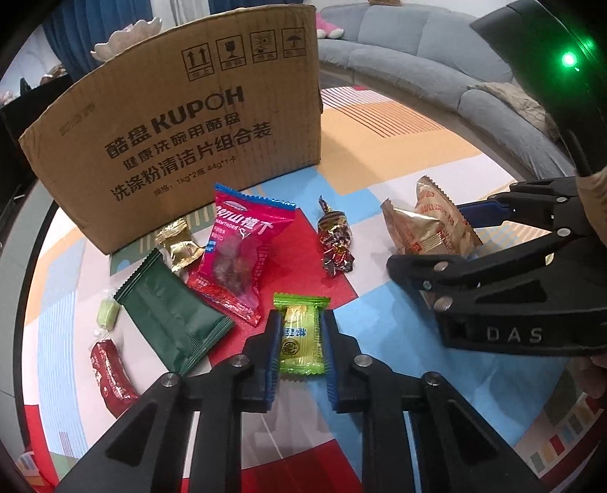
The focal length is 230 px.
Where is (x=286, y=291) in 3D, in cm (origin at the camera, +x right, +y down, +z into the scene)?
(-0.9, 2.1, 14.3)

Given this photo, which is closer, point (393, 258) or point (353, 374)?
point (353, 374)

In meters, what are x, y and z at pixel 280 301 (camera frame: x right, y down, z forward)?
(-0.011, 0.023, 0.125)

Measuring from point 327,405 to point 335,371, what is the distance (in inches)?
1.77

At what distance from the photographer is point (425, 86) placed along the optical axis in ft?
2.03

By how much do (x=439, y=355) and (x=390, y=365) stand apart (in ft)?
0.10

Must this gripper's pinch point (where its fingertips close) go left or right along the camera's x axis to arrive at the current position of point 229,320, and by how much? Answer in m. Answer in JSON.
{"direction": "left", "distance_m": 0.041}

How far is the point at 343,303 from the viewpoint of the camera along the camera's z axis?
0.443 ft

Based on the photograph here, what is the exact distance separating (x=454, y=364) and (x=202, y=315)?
15.4 centimetres

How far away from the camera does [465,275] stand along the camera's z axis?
0.254 feet

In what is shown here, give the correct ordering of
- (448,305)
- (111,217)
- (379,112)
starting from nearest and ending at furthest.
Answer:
(448,305) < (111,217) < (379,112)

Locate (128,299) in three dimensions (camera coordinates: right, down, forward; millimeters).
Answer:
(-126, 30, 135)

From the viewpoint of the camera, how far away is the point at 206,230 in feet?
0.58

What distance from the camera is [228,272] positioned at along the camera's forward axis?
0.13 metres

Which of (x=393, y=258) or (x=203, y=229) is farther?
(x=203, y=229)

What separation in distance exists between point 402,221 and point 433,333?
2.74 inches

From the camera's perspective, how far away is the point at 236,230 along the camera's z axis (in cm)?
11.9

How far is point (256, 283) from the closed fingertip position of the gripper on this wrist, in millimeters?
35

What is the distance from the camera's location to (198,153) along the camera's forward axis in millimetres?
149

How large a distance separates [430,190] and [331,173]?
96mm

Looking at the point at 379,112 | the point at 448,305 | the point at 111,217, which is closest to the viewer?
the point at 448,305

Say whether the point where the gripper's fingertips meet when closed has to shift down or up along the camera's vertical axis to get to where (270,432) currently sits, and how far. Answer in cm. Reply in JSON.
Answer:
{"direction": "down", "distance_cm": 5.7}

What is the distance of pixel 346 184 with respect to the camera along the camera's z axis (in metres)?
0.19

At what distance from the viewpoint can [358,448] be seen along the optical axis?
8.8 centimetres

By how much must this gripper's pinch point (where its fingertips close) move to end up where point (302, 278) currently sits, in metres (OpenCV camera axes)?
(0.001, -0.022, 0.016)

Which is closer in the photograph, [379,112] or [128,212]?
[128,212]
